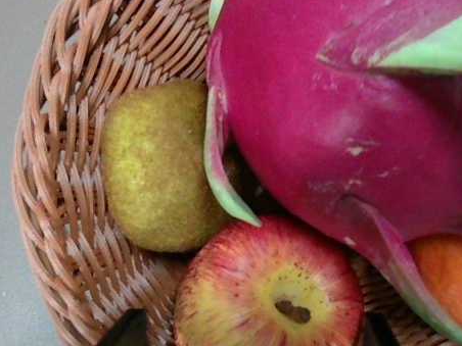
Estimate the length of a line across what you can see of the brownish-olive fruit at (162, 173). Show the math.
Physical size ≈ 6.4 cm
Edges: (145, 88), (178, 252)
Size in pixels = √((178 - 145)² + (252 - 88)²) = 167 px
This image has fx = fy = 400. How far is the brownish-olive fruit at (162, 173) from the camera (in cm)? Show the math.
Distance from the camera = focal length × physical size / size in pixels = 400 × 6.4 / 167 = 15.3 cm
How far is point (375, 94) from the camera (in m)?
0.101
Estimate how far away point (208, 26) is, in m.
0.178
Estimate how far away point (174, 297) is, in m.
0.178
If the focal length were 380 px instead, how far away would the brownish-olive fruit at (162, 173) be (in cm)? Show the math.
Distance from the camera = focal length × physical size / size in pixels = 380 × 6.4 / 167 = 14.6 cm
